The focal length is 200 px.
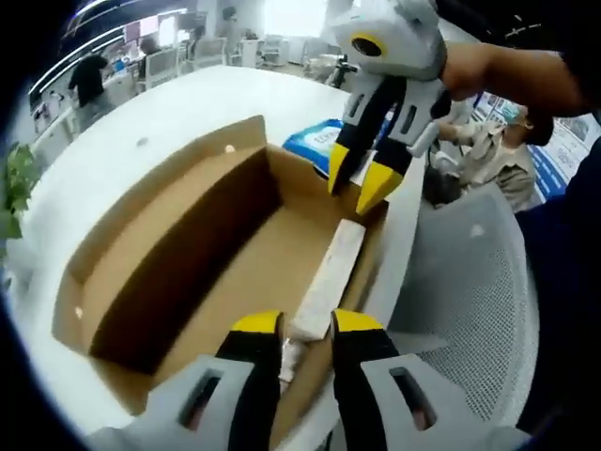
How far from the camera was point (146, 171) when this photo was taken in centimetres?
27.4

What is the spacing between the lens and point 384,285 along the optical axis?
0.772 ft

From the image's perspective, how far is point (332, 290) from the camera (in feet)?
0.511

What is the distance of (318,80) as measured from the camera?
6.795 ft

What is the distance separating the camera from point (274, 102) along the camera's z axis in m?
0.487

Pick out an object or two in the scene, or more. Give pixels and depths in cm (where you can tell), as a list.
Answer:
- brown cardboard shoe box [178, 254]: 15.2 cm
- blue soft tissue pack [315, 141]: 32.5 cm
- grey mesh chair [470, 310]
- long white packet [329, 272]: 16.5 cm

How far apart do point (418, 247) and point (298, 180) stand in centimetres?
22.7

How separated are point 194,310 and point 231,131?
22.8cm

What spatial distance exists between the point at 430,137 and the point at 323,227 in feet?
0.570

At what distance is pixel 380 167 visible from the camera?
0.461 feet

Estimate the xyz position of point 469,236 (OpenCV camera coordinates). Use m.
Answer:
(0.234, 0.018, 0.218)

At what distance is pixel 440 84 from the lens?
9.3 cm

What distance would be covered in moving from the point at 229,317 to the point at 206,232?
0.297 ft

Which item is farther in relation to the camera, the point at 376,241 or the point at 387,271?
the point at 387,271

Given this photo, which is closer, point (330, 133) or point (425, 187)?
point (330, 133)

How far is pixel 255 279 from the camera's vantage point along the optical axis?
8.20 inches

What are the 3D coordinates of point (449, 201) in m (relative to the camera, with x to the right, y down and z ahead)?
(0.751, -0.118, 0.856)

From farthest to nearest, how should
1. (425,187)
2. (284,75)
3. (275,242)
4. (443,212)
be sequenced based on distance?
(425,187) > (284,75) > (443,212) > (275,242)
